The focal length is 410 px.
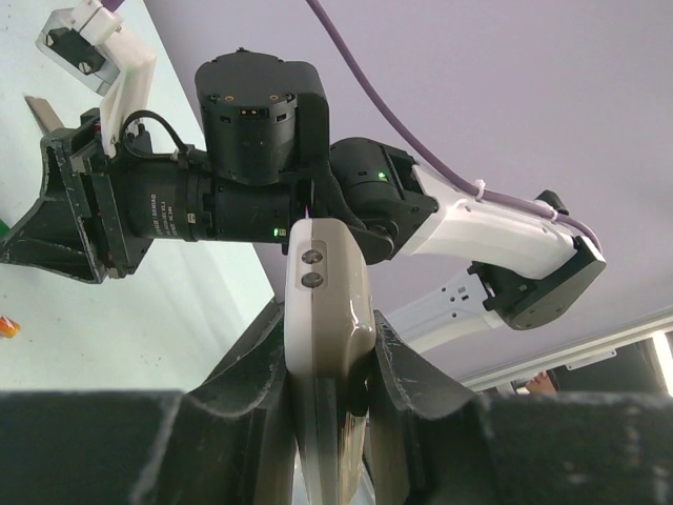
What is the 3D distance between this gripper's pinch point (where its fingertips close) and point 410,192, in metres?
0.158

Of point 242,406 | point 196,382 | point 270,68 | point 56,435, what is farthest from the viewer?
point 196,382

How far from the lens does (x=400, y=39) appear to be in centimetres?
72.9

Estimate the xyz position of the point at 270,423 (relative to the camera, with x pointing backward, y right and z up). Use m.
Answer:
(-0.074, -0.013, -0.030)

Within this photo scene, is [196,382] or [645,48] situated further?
[645,48]

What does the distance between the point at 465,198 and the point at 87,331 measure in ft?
1.070

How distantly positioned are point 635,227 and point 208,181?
0.811 metres

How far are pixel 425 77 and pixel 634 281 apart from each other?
0.559 meters

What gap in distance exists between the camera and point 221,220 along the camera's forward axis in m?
0.264

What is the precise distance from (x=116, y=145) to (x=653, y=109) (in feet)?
2.773

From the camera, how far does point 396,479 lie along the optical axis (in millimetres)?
64

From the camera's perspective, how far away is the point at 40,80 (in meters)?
0.393

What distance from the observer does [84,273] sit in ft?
0.932

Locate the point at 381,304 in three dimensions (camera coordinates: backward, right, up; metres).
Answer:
(-0.855, 0.085, -0.101)

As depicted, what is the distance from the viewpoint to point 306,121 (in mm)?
226

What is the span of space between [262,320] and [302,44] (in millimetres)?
505

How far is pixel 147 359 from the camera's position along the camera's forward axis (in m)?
0.396

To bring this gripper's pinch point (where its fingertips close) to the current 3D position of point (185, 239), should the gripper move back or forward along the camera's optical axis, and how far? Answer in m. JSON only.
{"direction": "forward", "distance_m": 0.127}

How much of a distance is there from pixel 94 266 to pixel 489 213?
292mm

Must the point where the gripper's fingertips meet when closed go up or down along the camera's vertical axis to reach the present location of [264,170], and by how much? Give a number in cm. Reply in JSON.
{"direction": "up", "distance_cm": 6.6}

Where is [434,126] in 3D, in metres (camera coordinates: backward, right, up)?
(-0.755, 0.174, 0.237)

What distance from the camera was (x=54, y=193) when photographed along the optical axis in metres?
0.249

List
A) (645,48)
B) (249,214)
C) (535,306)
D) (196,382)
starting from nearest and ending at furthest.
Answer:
(249,214)
(535,306)
(196,382)
(645,48)

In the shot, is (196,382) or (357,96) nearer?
(196,382)

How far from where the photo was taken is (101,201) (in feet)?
0.806

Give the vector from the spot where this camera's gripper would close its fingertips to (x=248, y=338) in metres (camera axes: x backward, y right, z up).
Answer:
(-0.476, -0.137, -0.108)

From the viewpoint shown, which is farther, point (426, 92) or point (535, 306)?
point (426, 92)
